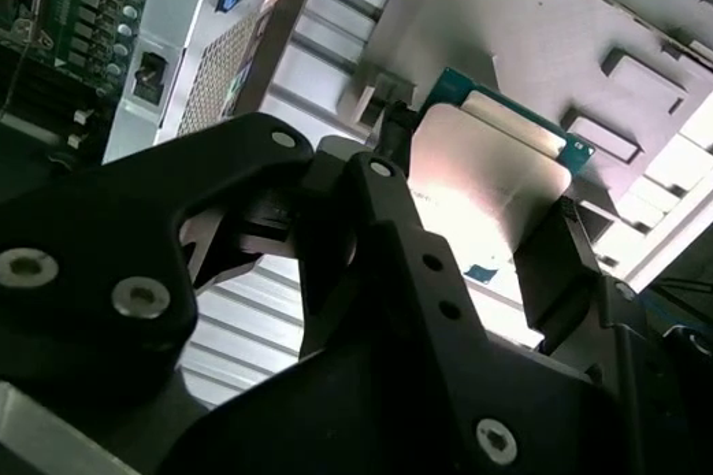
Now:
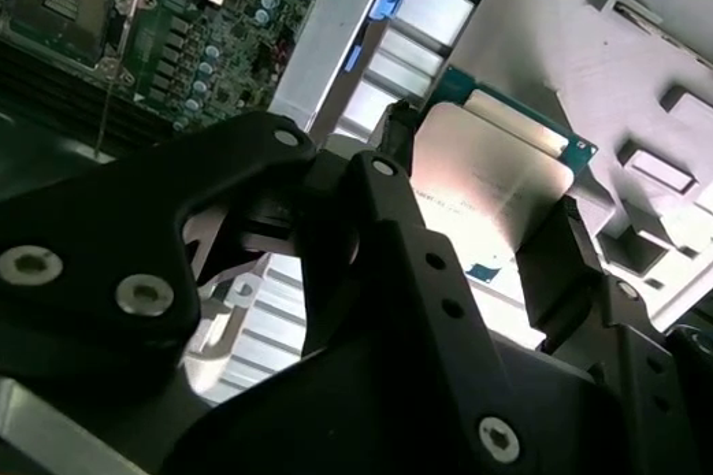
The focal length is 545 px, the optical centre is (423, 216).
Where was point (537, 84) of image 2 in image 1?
[473, 49]
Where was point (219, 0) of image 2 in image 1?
out of view
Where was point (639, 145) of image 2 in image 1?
[581, 112]
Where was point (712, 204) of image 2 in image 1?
[662, 176]
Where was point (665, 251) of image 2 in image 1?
[610, 222]
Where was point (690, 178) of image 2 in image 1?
[635, 147]
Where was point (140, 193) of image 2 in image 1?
on the gripper
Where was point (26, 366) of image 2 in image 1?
on the gripper
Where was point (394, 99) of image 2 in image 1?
[326, 64]
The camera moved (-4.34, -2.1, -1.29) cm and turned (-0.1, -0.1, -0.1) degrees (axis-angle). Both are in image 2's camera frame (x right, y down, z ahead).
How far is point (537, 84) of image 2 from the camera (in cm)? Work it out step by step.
Same point in image 1: (473, 49)
Lens distortion: small
With the camera's turn undone = (473, 49) rotated by (0.1, 0.1, 0.1) degrees = (474, 48)
Shift in x = 474 − 537 = -63 px
Pixels from centre = 474 − 423 = 51 px
Depth = (focal length × move right − pixels from centre × move ahead) / shift = (545 × (-4.34) − 51 × (-1.29)) / (-63) = (-2365.3 − (-65.79)) / (-63) = -2299.51 / (-63) = 36.5 cm
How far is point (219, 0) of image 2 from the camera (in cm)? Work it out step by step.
Same point in image 1: out of view, so can't triangulate
Depth ≈ 30.8 cm
